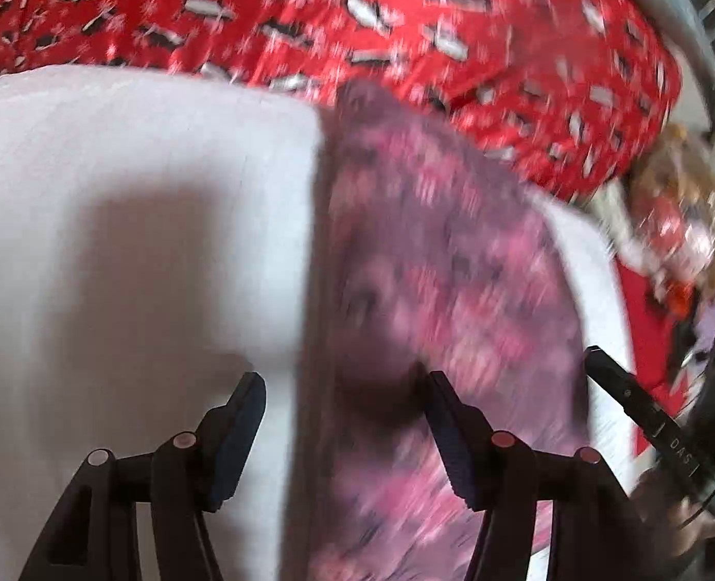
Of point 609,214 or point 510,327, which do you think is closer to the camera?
point 510,327

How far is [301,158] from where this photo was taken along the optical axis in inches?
8.17

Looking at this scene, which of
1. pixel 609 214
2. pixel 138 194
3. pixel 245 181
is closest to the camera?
pixel 138 194

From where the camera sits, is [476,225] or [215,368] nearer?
[215,368]

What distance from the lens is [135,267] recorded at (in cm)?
12.2

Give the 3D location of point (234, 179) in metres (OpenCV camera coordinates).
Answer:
(-0.074, -0.068, 0.174)

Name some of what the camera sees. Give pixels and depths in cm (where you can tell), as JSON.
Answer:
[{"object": "garment", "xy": [441, 307], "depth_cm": 14.7}, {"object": "white padded board", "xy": [118, 206], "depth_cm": 13.1}, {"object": "blurred stuffed toy", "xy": [687, 222]}, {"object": "red blanket", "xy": [359, 24], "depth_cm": 21.7}]

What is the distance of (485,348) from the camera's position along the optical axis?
0.495ft

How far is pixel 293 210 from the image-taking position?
17.9cm

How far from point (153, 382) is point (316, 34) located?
12.07 inches

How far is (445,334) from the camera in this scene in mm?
143

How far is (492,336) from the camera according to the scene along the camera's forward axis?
0.155 metres

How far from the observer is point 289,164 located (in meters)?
0.199

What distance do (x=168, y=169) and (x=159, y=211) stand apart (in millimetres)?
38

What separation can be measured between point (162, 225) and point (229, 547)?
6.14 inches

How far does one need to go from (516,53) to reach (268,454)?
39.1 centimetres

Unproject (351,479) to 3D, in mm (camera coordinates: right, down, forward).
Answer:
(-2, 72, 105)

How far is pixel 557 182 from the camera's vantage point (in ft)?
1.321
